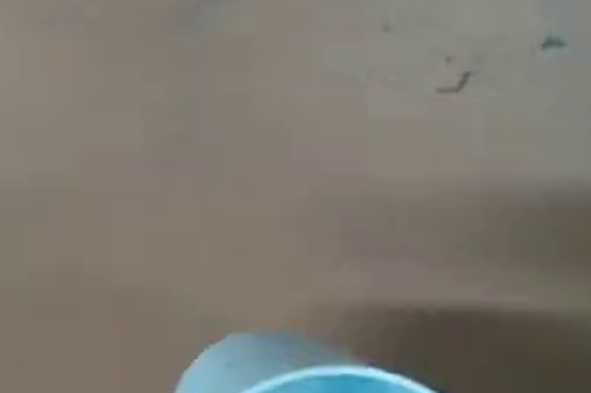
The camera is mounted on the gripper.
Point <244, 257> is 0.000 metres above the work surface.
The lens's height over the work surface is 0.291 metres.
